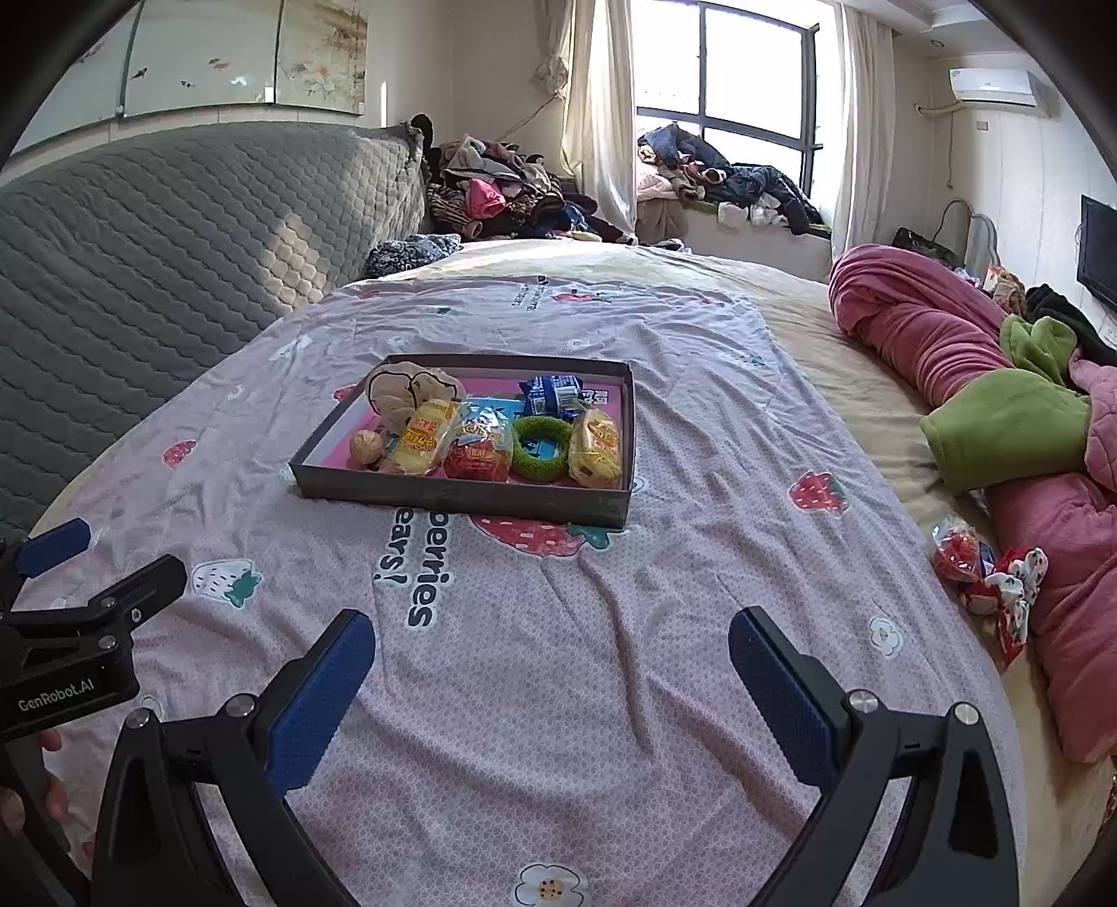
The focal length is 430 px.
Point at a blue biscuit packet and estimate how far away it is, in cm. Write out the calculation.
Pixel: (552, 395)
Endpoints: (525, 397), (579, 397)
Apparent size = 579 - 525 = 54 px
Actual size ~ 5.5 cm
Distance from the camera = focal length * actual size / apparent size = 430 * 5.5 / 54 = 43.8 cm
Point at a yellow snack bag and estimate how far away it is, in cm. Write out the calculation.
Pixel: (595, 442)
Endpoints: (569, 448), (620, 448)
Apparent size = 620 - 569 = 51 px
Actual size ~ 4.2 cm
Distance from the camera = focal length * actual size / apparent size = 430 * 4.2 / 51 = 35.4 cm
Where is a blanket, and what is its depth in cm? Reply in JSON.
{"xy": [905, 322], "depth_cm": 54.0}
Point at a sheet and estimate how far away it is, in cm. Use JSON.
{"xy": [552, 703], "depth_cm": 20.7}
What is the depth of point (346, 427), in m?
0.422
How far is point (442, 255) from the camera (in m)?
1.261
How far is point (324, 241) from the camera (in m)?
0.927
